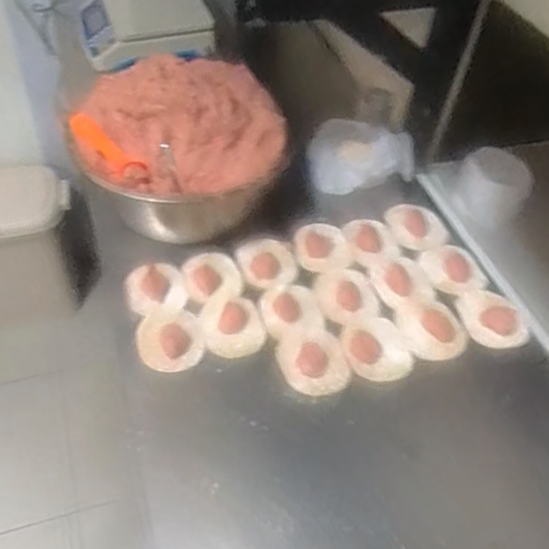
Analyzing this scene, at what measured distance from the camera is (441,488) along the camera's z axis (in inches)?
22.07

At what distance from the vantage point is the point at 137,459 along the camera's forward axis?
22.20 inches

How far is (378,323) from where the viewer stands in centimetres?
68.9

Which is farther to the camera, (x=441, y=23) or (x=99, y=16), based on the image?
(x=99, y=16)

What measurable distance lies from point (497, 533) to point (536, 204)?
44.9 centimetres

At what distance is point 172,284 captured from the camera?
70.9 centimetres

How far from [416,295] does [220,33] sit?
0.627m

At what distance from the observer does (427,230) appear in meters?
0.788

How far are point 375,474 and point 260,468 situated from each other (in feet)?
0.373

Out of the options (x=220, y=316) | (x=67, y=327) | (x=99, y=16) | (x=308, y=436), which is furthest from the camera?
(x=67, y=327)

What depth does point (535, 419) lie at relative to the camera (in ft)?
2.002

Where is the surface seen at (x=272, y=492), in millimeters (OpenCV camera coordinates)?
(-2, 213, 552)

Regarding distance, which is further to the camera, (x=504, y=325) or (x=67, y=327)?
(x=67, y=327)

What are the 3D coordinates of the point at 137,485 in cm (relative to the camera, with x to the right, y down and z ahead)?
(-13.6, 21.1, 55.5)

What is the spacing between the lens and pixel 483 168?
0.802 m

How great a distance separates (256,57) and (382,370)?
2.431 feet

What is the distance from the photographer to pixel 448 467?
57.4cm

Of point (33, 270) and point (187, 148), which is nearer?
point (187, 148)

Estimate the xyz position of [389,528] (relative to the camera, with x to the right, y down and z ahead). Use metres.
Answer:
(0.108, 0.238, 0.534)

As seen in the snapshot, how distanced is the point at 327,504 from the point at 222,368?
0.183 m

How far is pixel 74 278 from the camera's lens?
5.644 ft

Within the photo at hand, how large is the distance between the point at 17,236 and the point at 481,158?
1.040 meters

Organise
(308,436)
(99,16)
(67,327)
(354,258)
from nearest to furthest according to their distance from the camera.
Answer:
(308,436)
(354,258)
(99,16)
(67,327)
